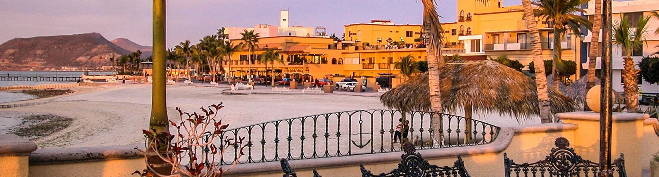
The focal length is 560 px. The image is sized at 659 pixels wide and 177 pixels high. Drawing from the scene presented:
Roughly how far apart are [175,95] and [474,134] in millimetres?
45212

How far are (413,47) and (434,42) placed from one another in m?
65.2

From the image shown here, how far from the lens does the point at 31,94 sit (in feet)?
224

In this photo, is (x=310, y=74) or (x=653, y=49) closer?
(x=653, y=49)

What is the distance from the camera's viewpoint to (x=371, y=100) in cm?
3959

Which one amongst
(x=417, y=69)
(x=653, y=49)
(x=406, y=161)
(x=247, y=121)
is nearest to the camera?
(x=406, y=161)

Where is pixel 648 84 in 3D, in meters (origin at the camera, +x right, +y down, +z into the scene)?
(23.45, -0.30, 41.43)

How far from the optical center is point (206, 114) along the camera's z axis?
5.29 meters

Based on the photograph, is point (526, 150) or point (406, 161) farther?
point (526, 150)

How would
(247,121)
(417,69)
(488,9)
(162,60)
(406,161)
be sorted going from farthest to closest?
(488,9)
(417,69)
(247,121)
(406,161)
(162,60)

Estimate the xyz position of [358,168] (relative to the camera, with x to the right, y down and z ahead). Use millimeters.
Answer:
(377, 1054, 7461)

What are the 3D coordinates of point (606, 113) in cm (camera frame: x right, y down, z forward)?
(339, 31, 692)

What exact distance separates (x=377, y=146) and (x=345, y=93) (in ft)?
111

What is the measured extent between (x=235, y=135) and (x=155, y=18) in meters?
2.34

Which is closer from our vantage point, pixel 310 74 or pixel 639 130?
pixel 639 130

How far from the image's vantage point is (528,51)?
2134 inches

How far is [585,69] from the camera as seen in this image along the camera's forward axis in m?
45.3

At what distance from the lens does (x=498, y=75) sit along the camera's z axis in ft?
44.7

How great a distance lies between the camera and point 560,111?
14.0 meters

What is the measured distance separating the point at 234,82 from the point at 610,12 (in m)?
66.7

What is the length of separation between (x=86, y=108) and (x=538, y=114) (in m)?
32.9

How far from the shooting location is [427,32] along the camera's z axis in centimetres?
1356

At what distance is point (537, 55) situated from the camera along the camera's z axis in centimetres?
1311
